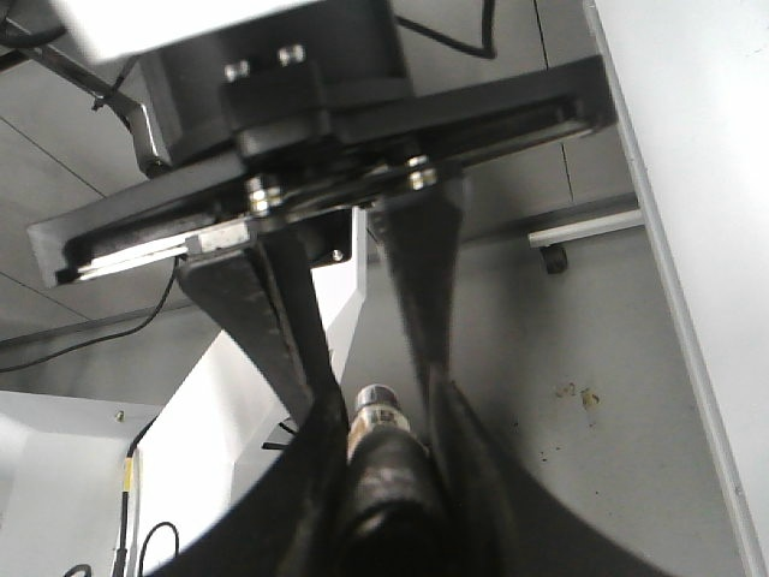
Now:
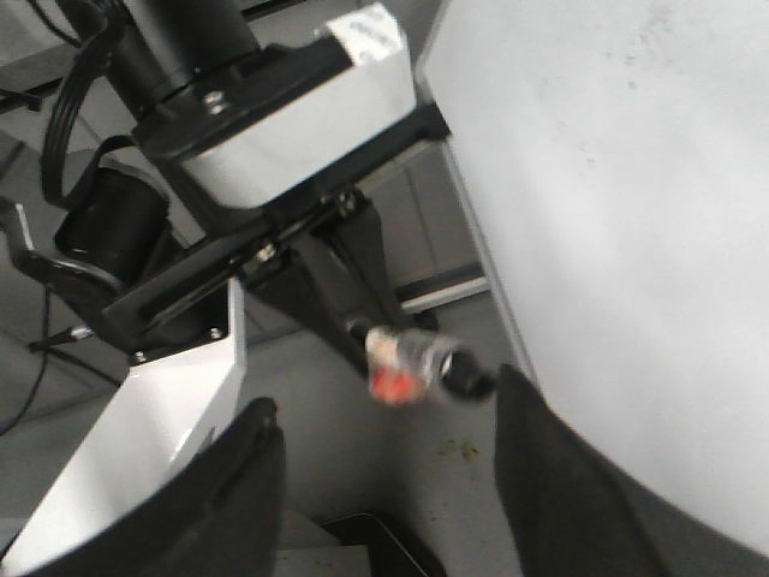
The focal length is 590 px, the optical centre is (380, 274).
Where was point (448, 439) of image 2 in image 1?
[568, 382]
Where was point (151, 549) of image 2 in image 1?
on the gripper
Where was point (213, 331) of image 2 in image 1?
[335, 253]
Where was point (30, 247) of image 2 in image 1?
[155, 151]
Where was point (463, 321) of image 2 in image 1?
[598, 259]
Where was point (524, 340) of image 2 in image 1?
[692, 296]
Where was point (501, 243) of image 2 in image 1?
[676, 177]
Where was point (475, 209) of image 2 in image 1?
[644, 134]
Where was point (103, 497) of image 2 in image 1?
[225, 403]
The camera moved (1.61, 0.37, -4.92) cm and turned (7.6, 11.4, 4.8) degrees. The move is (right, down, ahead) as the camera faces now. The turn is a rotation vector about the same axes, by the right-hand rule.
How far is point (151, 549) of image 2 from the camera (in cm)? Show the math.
In image 1: it moves with the camera, so can't triangulate
Estimated depth ≈ 6.6 cm
